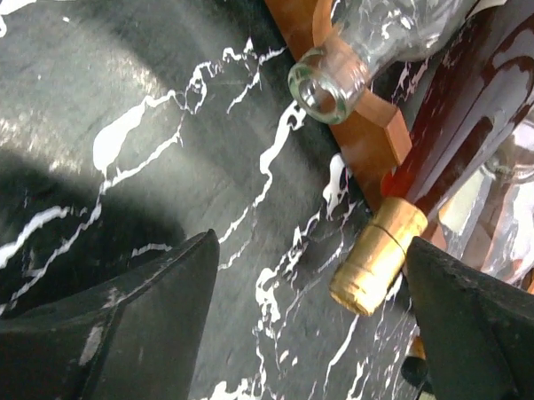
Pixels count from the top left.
Find the left/right offset of the dark red wine bottle located at (478, 98) relative to the tips of the gripper.
Maybe 0.105 m right.
the gold foil cap located at (378, 258) less than 0.099 m from the end effector fingertips
Return a boolean.
True
I need the approach-axis distance from the fingertips to the dark red wine bottle located at (478, 98).
Roughly 0.120 m.
